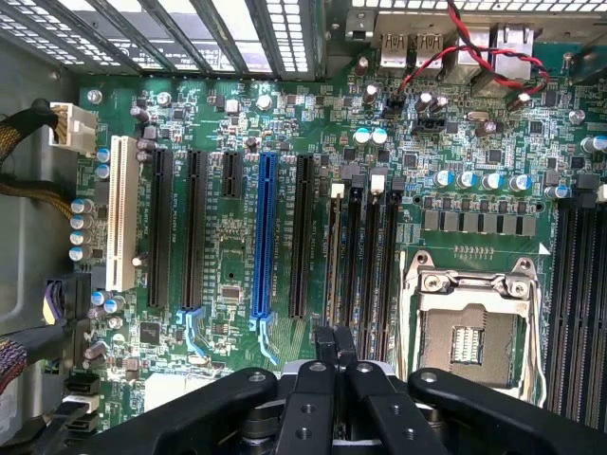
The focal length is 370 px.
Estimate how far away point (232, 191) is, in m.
0.204
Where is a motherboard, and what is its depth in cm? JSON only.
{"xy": [258, 212], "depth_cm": 20.3}
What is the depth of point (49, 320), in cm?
18.1
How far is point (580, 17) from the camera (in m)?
0.166
